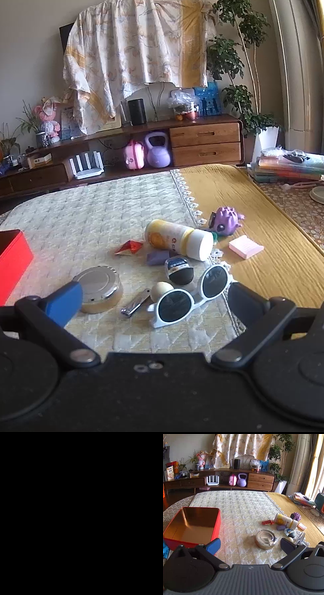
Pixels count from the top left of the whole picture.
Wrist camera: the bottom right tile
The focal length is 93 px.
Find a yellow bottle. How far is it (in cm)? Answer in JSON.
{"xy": [285, 520], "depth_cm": 38.9}
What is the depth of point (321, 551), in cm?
6.6
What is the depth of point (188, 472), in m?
1.413
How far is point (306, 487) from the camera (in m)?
1.524
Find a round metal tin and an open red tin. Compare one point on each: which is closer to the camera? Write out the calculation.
Round metal tin: pixel (265, 541), depth ≈ 30.2 cm
Open red tin: pixel (189, 543), depth ≈ 20.1 cm
Depths: 20.1 < 30.2
Answer: open red tin
